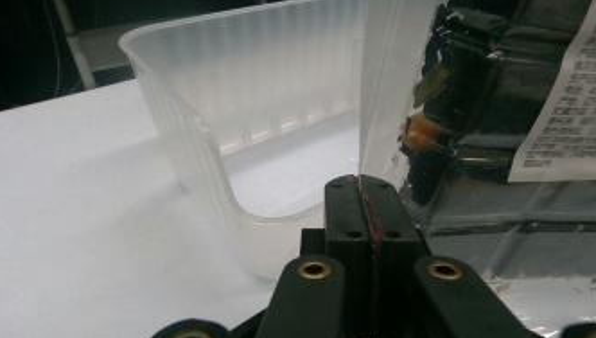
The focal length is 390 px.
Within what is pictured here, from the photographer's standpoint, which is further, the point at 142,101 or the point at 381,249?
the point at 142,101

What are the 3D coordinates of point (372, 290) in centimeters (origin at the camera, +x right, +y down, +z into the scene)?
(1.6, 2.6, 8.1)

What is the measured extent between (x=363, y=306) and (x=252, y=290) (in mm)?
116

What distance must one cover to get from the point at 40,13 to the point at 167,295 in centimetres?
162.0

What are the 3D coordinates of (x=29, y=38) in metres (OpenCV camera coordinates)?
(-0.976, -0.472, 1.474)

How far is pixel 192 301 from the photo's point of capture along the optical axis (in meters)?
0.18

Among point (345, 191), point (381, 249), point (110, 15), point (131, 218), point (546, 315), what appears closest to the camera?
point (381, 249)

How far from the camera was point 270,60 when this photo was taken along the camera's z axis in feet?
0.90

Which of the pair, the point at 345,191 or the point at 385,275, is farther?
the point at 345,191

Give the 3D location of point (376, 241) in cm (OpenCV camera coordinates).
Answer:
(1.7, 1.5, 8.1)

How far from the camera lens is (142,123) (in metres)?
0.32

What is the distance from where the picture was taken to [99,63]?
58.93 inches

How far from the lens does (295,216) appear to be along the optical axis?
160 millimetres

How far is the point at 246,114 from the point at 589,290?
0.23 metres

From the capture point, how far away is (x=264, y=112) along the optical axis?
0.943 feet

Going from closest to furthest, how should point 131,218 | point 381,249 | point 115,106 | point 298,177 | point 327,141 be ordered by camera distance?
point 381,249
point 131,218
point 298,177
point 327,141
point 115,106

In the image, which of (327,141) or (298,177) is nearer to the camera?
(298,177)

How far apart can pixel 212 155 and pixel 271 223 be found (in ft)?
0.12

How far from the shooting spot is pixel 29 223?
0.750 ft

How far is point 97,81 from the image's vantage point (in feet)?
5.01

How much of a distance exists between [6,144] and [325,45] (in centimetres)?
24.9

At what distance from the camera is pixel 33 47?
4.884ft

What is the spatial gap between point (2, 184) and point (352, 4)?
271 millimetres
